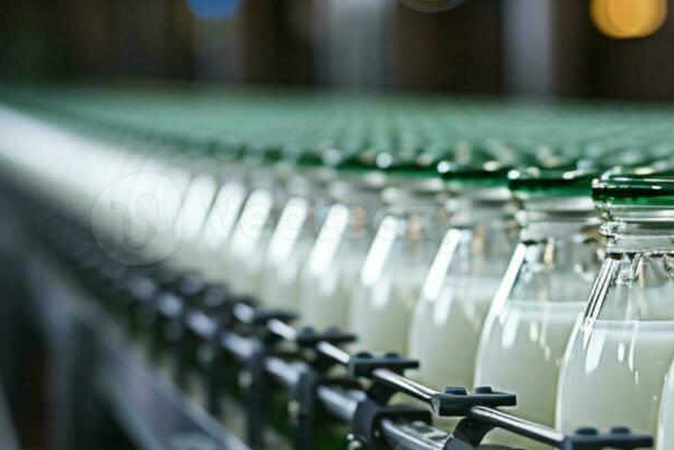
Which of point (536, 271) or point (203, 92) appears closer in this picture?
point (536, 271)

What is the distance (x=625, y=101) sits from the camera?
10.5 meters

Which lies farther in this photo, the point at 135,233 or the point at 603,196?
the point at 135,233

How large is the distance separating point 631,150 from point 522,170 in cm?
61

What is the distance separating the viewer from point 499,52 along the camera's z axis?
1278 cm

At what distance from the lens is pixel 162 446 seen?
6.23 feet

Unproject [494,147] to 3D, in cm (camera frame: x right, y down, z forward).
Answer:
(15, -8, 161)

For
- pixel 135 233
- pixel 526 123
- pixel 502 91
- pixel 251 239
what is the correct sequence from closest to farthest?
pixel 251 239 → pixel 135 233 → pixel 526 123 → pixel 502 91

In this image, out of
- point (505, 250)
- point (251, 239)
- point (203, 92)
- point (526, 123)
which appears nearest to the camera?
point (505, 250)

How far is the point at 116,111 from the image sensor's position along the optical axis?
542 cm

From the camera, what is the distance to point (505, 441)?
1.03m

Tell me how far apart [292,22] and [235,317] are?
57.2 feet

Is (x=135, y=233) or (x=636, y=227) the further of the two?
(x=135, y=233)

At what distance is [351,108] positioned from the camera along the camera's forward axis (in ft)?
18.0

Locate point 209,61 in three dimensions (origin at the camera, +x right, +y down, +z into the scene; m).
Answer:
(-1.48, -1.91, 19.63)

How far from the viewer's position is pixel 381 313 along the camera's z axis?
1309 millimetres

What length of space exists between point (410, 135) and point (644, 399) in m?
1.62

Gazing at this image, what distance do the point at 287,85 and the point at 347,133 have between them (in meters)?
16.0

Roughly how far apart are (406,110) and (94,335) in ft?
8.96

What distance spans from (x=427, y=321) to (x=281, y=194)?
2.03 ft

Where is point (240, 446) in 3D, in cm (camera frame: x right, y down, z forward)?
(-9, 20, 153)

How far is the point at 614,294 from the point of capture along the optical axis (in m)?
0.89

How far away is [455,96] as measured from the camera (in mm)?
12446
